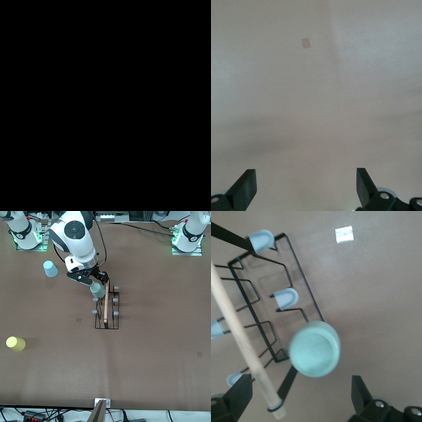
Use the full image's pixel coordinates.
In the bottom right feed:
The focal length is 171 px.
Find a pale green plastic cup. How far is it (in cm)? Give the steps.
Position in the image: (314, 349)
Endpoints: (298, 331), (333, 369)
Size in the image = √((333 - 298)² + (369 - 331)²) = 52 px
True size ≈ 6.1 cm
Depth = focal length × true size / size in the image = 171 × 6.1 / 52 = 20.1 cm
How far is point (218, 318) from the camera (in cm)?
36.8
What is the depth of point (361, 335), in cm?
34.0
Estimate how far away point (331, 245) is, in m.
0.313
